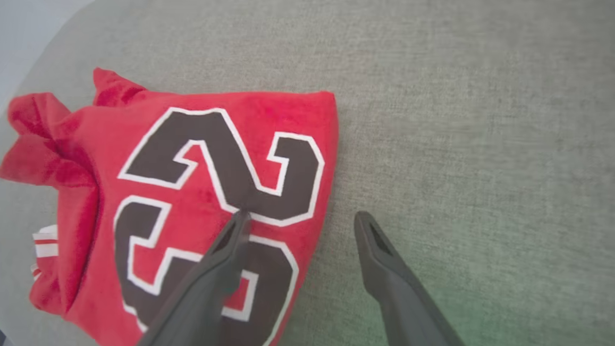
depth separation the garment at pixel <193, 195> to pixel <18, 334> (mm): 83
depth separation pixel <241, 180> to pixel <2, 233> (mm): 134
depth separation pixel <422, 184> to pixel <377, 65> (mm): 33
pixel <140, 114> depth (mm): 129
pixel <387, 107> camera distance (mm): 138
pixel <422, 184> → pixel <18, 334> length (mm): 321
